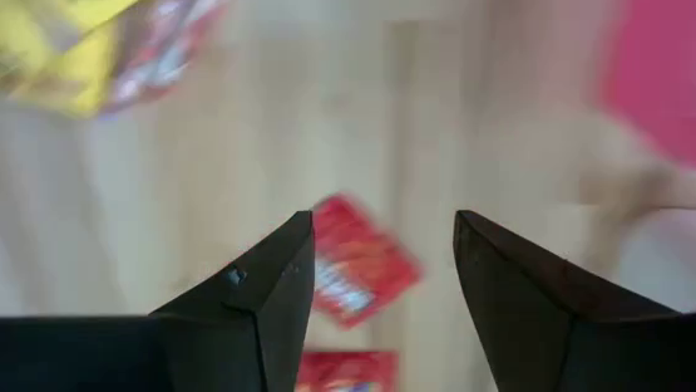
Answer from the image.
Operator: For alignment with the pink basket @ (x=684, y=52), would you move the gripper left or right?
Robot: right
Operator: Work out how far the pink basket @ (x=684, y=52) is from the camera's viewpoint.
Robot: 0.227 m
Operator: In the end effector's frame, what's the up/down move from the current aim to the pink basket @ (x=684, y=52)?
Robot: up by 0.033 m
